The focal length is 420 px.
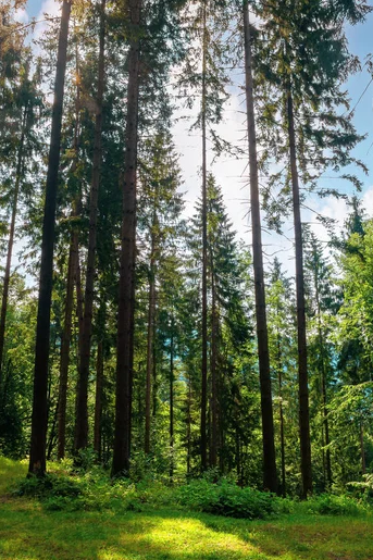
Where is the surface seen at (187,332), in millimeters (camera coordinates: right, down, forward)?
(76, 3644, 29426)

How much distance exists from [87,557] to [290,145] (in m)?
13.3

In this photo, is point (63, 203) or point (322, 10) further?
point (63, 203)

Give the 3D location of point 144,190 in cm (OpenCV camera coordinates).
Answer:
(-166, -350, 1641)

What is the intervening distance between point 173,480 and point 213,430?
7.77 meters

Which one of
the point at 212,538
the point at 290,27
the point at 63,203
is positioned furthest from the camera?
the point at 63,203

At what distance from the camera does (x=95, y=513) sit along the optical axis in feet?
23.7

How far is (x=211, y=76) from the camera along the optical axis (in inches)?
576

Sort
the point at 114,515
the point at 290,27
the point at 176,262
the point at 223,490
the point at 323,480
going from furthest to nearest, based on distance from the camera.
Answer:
the point at 323,480
the point at 176,262
the point at 290,27
the point at 223,490
the point at 114,515

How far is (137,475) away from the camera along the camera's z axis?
1058cm

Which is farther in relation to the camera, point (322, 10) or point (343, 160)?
point (343, 160)

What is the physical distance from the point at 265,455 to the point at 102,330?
761 centimetres

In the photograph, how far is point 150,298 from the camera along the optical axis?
21.7 m

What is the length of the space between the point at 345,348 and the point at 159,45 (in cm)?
1925

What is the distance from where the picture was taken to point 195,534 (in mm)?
6129

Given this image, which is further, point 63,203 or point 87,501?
point 63,203

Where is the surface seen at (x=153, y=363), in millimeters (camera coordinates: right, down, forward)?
(-2332, 5980, 30138)

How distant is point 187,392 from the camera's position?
121ft

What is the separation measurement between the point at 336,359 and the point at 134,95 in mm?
21142

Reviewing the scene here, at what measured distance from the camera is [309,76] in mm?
13559

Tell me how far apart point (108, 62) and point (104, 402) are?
23.0 metres

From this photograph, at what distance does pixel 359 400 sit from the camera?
1648 centimetres

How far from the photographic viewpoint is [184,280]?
26.7 metres
